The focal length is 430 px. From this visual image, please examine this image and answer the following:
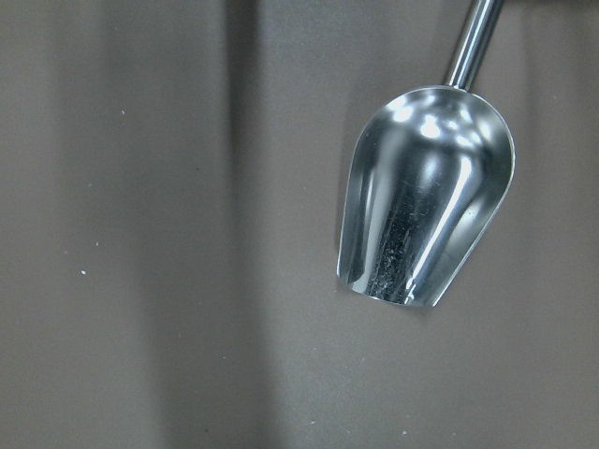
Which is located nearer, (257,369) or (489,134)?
(489,134)

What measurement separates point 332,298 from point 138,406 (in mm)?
166

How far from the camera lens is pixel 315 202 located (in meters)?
0.306

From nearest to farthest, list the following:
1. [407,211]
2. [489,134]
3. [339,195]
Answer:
[489,134] < [407,211] < [339,195]

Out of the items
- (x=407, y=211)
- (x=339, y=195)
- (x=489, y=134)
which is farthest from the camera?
(x=339, y=195)

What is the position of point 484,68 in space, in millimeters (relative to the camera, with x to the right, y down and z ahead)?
(125, -105, 294)

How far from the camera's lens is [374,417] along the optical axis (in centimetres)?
31.7

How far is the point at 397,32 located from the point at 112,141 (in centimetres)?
21.2

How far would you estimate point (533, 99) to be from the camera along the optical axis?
0.295 meters

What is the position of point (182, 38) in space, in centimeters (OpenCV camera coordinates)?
(-8.1, -12.8, 29.9)

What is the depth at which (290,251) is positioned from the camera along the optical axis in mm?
309

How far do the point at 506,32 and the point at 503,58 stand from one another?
0.057ft

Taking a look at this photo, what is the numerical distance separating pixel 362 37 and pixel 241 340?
230 mm

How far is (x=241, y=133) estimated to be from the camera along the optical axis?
303 mm

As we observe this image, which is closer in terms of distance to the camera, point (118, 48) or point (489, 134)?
point (489, 134)

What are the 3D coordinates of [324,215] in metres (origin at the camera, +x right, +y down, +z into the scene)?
(0.017, -0.005, 0.307)

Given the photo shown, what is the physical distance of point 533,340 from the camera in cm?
30.9

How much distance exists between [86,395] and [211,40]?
27.4 centimetres

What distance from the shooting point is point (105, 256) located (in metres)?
0.313

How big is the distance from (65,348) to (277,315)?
0.159m

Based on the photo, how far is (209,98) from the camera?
0.302 m

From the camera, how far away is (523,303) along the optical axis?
1.008ft
